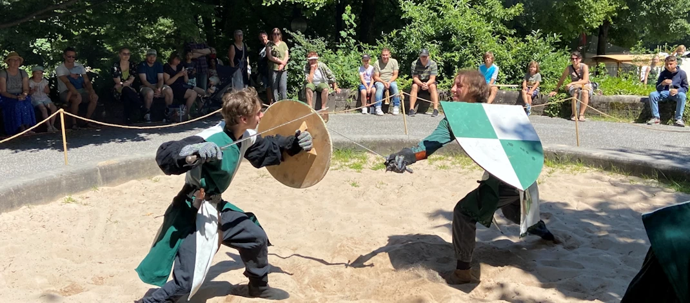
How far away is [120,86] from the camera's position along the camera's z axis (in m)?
9.73

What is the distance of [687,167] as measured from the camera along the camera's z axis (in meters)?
6.07

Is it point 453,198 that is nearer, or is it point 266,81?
point 453,198

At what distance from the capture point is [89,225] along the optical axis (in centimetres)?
508

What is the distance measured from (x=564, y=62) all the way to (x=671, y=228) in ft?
41.2

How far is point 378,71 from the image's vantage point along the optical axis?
11609 mm

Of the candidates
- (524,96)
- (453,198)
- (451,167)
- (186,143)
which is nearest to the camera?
(186,143)

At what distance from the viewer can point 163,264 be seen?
3.23 meters

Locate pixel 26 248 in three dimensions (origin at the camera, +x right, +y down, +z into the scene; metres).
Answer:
(-2.39, 0.73, 4.52)

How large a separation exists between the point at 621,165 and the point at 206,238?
16.4 feet

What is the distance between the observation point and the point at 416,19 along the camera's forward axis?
1406 cm

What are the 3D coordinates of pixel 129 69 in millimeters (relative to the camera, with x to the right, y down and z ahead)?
(-3521, -1331, 9836)

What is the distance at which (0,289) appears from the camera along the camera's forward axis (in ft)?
12.5

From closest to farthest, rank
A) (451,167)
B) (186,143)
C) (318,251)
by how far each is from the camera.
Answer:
(186,143) < (318,251) < (451,167)

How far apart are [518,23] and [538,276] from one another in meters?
17.6

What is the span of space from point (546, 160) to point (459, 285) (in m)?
3.66

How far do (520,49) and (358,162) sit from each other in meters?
7.53

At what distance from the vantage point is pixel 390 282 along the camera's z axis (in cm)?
400

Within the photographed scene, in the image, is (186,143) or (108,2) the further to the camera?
(108,2)

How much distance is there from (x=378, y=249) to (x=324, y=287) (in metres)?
0.76

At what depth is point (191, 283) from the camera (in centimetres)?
321

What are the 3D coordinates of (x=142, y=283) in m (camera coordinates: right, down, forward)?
(-1.32, 0.86, 3.93)

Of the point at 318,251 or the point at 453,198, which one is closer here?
the point at 318,251
